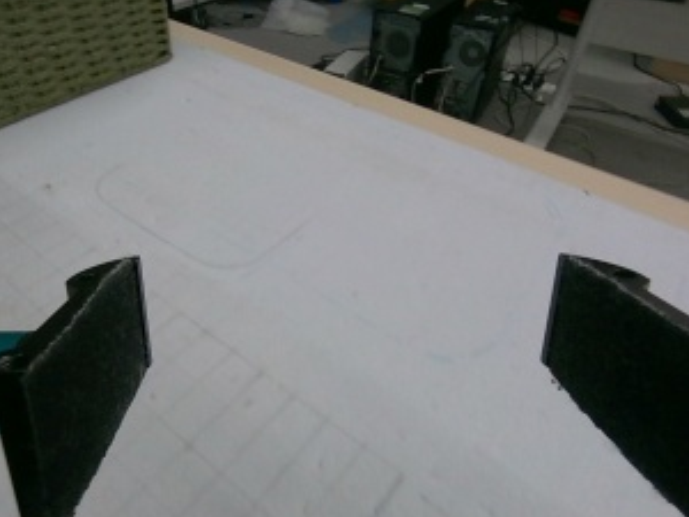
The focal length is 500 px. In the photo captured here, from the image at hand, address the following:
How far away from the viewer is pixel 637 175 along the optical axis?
1640 millimetres

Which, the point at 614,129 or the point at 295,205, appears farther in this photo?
the point at 614,129

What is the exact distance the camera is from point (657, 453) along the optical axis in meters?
0.078

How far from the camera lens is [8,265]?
0.887 ft

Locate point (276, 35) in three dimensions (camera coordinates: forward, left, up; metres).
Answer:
(2.342, 0.324, 1.053)

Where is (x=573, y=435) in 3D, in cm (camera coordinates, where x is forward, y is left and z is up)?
(23.2, -10.1, -7.9)

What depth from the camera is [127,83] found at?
1.474ft

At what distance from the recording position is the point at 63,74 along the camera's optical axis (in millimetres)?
401

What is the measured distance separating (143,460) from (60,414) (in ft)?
0.519

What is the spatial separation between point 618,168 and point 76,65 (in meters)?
1.663

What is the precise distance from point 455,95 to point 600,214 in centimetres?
145.2

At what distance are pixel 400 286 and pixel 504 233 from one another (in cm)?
8.8

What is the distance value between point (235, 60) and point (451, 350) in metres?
0.386

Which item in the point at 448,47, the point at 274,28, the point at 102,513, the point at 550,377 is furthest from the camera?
the point at 274,28

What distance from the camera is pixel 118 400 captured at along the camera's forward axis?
8.0 centimetres

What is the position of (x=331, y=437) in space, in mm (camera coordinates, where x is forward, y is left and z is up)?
(218, 6, -78)

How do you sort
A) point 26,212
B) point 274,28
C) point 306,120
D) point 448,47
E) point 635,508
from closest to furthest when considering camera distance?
point 635,508 < point 26,212 < point 306,120 < point 448,47 < point 274,28

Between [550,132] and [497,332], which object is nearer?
[497,332]

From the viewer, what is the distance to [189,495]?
0.192m

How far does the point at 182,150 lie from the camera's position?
14.68 inches

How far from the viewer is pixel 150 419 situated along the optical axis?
0.213 metres

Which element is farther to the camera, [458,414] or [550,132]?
[550,132]

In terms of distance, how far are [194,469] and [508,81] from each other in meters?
2.092
